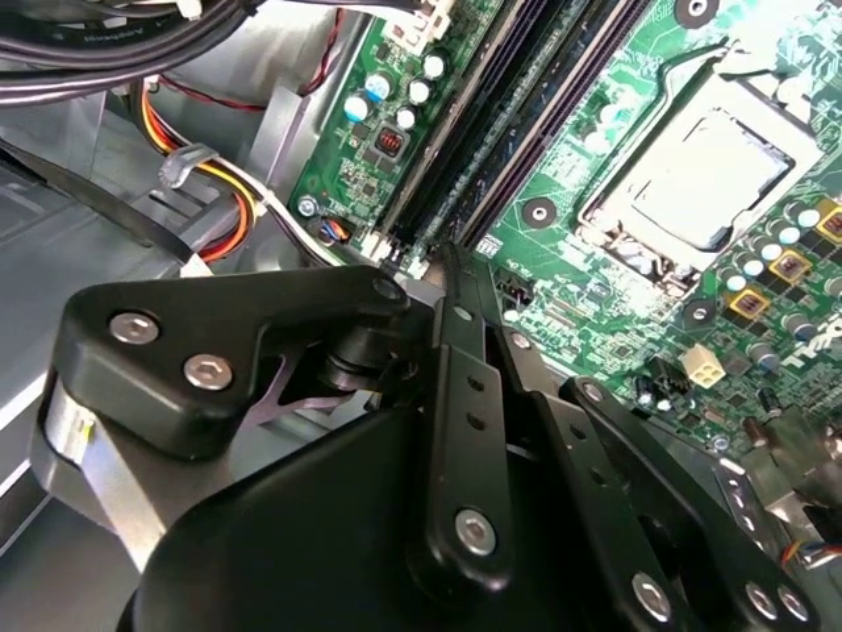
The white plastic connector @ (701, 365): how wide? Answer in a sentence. The breadth of the white plastic connector @ (701, 365) is about 0.6 inches.
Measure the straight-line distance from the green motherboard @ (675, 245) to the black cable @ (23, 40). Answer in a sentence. The distance of the green motherboard @ (675, 245) from the black cable @ (23, 40) is about 7.5 inches.
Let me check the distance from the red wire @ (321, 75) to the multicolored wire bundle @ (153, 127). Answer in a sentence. The direct distance between the red wire @ (321, 75) and the multicolored wire bundle @ (153, 127) works out to 2.2 inches.
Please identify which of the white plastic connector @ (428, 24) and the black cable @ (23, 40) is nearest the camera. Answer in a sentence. Comparing how far the white plastic connector @ (428, 24) and the black cable @ (23, 40) are from the camera, the nearer is the black cable.
